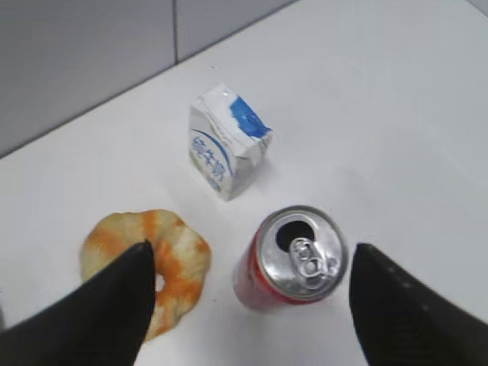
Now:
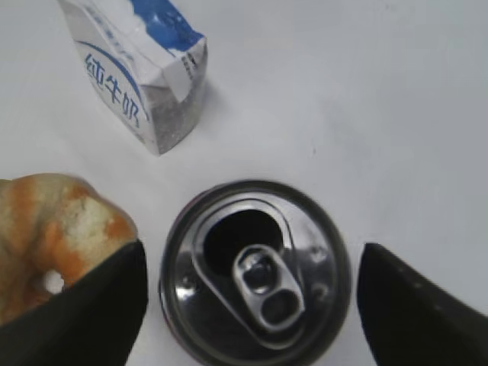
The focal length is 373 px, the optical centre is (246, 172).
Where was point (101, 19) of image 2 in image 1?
[214, 119]
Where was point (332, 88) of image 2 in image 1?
[351, 163]
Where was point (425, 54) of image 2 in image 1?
[422, 142]
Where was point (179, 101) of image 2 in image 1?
[253, 166]
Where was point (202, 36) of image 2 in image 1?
[270, 130]
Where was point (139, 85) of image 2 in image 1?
[234, 156]
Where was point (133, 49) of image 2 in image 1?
[230, 136]
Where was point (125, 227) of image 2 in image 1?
[206, 248]
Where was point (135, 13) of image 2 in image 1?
[232, 116]
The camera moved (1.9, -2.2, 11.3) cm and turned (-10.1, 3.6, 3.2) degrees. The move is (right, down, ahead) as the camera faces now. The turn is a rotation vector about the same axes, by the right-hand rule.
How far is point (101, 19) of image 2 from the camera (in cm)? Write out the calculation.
In image 1: (214, 119)
Lens distortion: small
With the camera's turn undone = (214, 119) rotated by (10.1, -3.6, -3.2) degrees = (183, 51)
Shift in x = 183 − 101 = 82 px
Pixels from centre = 183 − 246 = -63 px
Depth = (focal length × move right − pixels from centre × move ahead) ÷ shift = (373 × 1.9 − (-63) × 11.3) ÷ 82 = (708.7 − (-711.9)) ÷ 82 = 1420.6 ÷ 82 = 17.3 cm
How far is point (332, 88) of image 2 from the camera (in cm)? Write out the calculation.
In image 1: (351, 163)
Lens distortion: small
With the camera's turn undone = (351, 163) rotated by (10.1, -3.6, -3.2) degrees = (326, 92)
Shift in x = 326 − 332 = -6 px, too small to triangulate
Depth ≈ 30.4 cm
